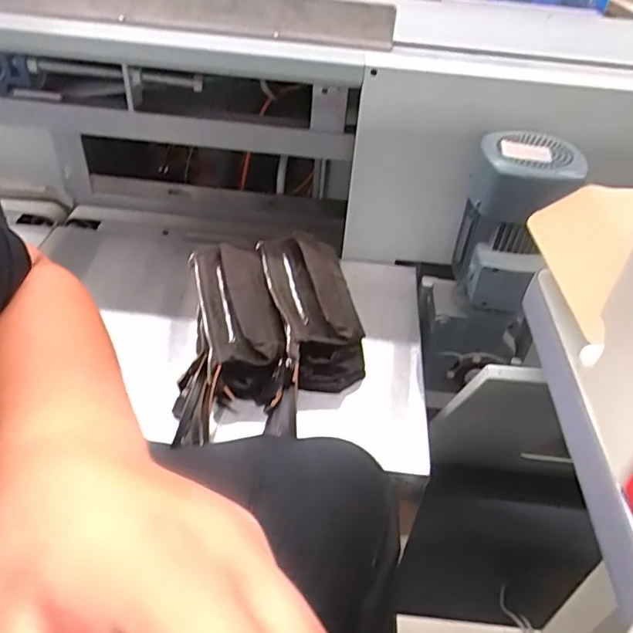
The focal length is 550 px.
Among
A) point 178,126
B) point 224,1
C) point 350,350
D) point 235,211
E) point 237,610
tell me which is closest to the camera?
point 237,610

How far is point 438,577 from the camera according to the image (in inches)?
47.32

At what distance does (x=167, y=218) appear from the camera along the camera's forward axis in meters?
1.54

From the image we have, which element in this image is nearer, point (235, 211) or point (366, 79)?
point (366, 79)

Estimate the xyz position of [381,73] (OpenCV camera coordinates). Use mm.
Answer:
(95, -354, 801)

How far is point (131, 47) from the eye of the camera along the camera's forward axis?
33.41 inches

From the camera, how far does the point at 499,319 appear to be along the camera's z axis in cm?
93.0

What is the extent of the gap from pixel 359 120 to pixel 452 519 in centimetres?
86.1

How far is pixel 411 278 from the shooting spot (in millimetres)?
979

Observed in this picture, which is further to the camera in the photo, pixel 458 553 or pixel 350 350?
pixel 458 553

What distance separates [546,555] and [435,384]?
457 mm

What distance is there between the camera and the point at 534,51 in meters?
0.86

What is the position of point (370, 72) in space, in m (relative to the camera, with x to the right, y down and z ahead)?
(0.079, -0.358, 0.805)

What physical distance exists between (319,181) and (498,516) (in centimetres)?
98.2

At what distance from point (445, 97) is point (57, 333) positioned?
72.0 centimetres

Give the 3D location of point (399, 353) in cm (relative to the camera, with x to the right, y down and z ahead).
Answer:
(13.1, 5.8, 86.7)

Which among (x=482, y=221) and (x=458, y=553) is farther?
(x=458, y=553)

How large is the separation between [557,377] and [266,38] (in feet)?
2.20

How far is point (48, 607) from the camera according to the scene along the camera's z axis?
0.15m

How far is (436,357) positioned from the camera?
0.98 metres

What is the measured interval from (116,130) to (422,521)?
103.2 cm

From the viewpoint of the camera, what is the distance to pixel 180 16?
891 millimetres

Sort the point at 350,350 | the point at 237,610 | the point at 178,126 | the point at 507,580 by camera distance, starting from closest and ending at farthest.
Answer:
the point at 237,610, the point at 350,350, the point at 178,126, the point at 507,580
